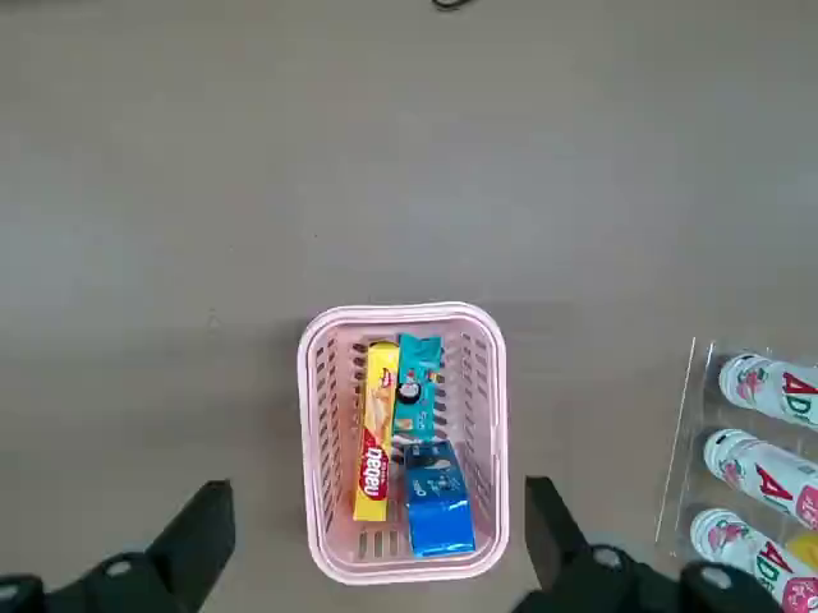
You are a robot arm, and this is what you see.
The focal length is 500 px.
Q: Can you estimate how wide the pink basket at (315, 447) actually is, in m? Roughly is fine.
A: 0.20 m.
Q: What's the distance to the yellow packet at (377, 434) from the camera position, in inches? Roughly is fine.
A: 21 in.
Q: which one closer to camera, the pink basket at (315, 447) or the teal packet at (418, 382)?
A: The pink basket.
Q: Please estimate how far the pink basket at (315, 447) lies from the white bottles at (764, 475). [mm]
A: 486 mm.
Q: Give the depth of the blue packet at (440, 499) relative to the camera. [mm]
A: 467 mm.
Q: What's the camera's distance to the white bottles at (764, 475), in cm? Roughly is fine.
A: 54 cm.
